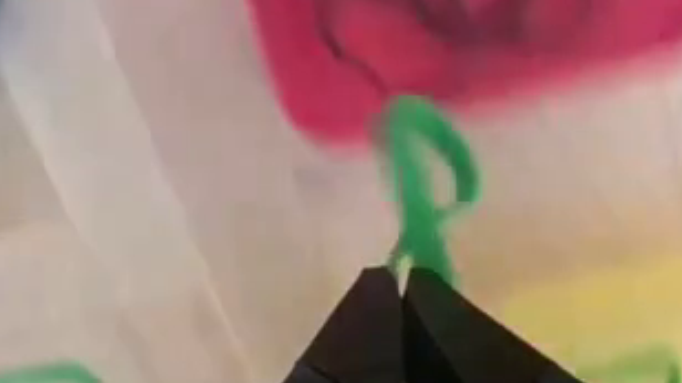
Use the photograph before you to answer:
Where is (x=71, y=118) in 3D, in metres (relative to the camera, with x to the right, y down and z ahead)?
(-0.104, -0.028, 0.278)

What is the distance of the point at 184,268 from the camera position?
0.299 metres

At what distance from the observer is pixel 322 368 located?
7.4 centimetres

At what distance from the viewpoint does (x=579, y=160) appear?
28.0cm

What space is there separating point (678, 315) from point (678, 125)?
83mm

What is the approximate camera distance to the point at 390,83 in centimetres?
27.0

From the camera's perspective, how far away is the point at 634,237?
0.291 m

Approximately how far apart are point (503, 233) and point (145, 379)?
0.167 metres

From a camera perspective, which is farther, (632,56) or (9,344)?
(9,344)

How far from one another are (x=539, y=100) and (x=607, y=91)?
0.026 m

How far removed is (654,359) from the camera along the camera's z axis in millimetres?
309

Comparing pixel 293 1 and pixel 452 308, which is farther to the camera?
pixel 293 1

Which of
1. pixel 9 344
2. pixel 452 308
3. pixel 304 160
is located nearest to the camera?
pixel 452 308

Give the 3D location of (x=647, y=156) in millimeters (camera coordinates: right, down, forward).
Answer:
(118, -14, 279)

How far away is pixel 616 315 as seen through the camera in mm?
303

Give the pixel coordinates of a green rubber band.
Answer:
[421, 187]

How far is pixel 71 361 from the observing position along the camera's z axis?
0.314 m

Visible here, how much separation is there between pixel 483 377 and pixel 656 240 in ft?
0.804
